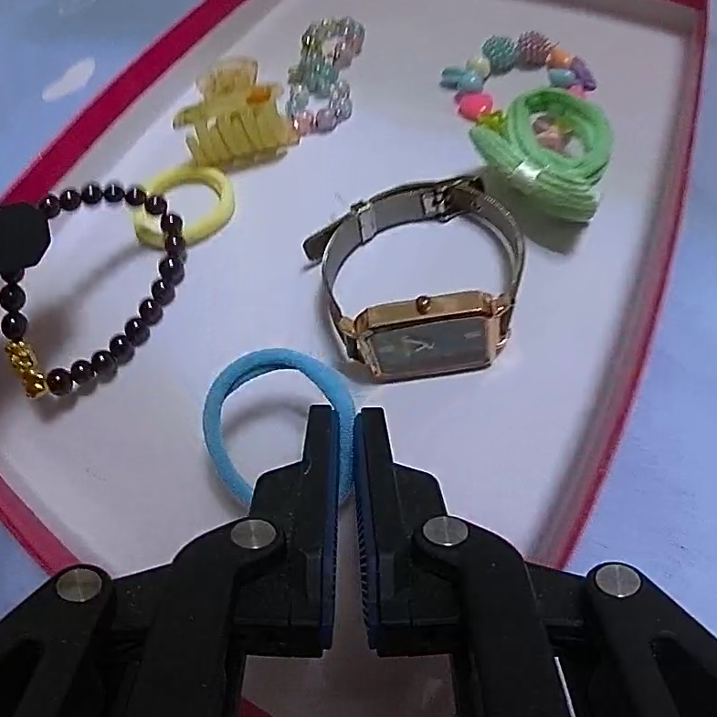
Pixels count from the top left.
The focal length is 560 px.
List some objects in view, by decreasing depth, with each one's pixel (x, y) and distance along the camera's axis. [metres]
- clear beaded bracelet: [319, 100]; 0.214 m
- colorful beaded bracelet: [532, 50]; 0.195 m
- yellow hair tie: [147, 231]; 0.189 m
- yellow hair claw clip: [238, 121]; 0.189 m
- green hair tie: [564, 185]; 0.143 m
- wrist watch: [423, 336]; 0.130 m

